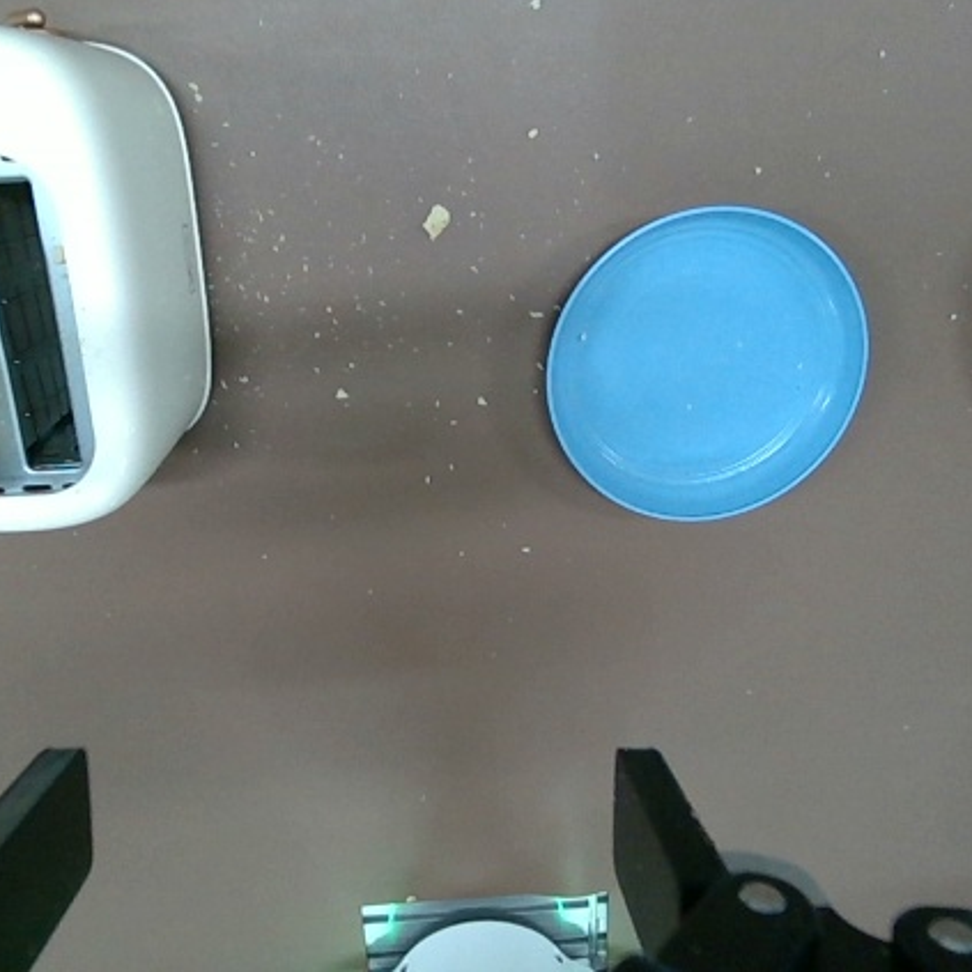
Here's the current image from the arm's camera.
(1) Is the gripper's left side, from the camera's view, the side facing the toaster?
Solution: yes
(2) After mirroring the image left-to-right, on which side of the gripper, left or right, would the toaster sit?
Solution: right
